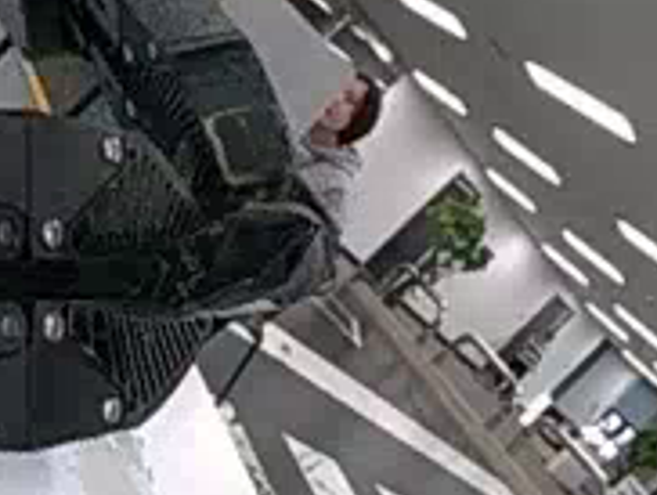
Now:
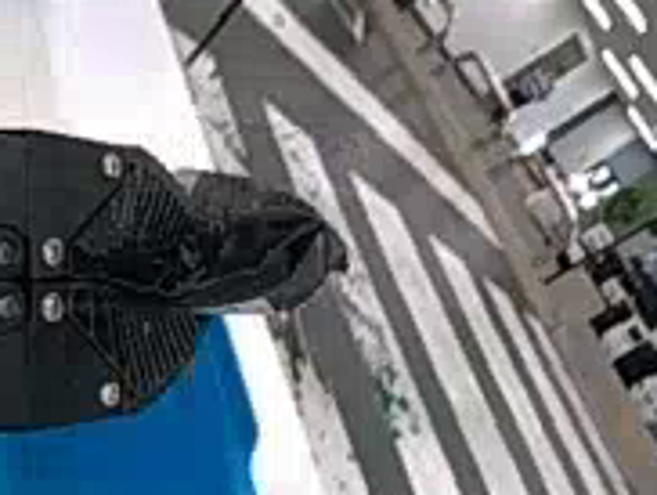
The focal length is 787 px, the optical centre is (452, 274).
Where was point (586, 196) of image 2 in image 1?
[604, 447]
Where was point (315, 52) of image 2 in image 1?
[320, 367]
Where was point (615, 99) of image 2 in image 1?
[608, 345]
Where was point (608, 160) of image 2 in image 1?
[615, 406]
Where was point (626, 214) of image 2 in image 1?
[651, 460]
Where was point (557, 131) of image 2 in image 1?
[560, 388]
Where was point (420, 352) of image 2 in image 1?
out of view
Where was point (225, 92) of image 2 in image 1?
[247, 437]
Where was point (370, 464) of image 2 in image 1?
out of view
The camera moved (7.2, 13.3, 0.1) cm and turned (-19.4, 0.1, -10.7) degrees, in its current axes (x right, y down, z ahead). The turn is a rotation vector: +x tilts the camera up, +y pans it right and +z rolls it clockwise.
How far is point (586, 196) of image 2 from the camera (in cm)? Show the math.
In image 1: (604, 447)
Lens distortion: small
With the camera's turn undone = (604, 447) rotated by (19.4, -0.1, 10.7) degrees = (590, 203)
Parallax in y = 203 - 196 = 7 px, too small to triangulate
Estimated depth: about 841.7 cm
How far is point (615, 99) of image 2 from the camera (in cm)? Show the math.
In image 1: (608, 345)
Lens distortion: small
With the camera's turn undone = (608, 345) rotated by (19.4, -0.1, 10.7) degrees = (619, 105)
Parallax in y = 105 - 99 = 6 px, too small to triangulate
Estimated depth: about 830.0 cm
